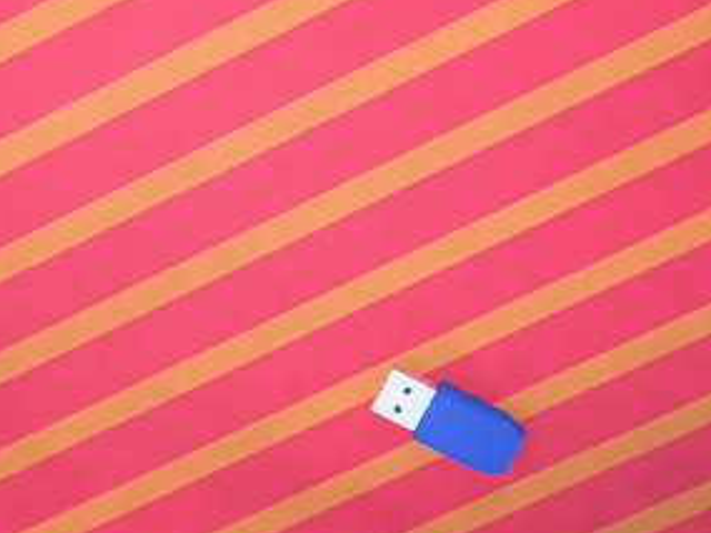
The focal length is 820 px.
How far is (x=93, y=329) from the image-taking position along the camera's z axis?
21.2 cm

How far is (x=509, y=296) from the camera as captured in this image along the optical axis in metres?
0.20

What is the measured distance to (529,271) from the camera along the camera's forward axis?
19.7 cm

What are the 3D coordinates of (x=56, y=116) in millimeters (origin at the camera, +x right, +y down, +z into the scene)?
(-68, -35, 203)

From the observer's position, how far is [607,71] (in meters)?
0.19

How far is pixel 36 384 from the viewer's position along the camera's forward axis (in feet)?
0.71

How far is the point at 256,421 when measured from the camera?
21.2cm

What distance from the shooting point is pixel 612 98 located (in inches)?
7.35

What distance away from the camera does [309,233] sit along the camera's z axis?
0.20m

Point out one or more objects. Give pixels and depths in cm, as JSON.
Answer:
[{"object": "plug", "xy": [449, 421], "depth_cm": 19.8}]
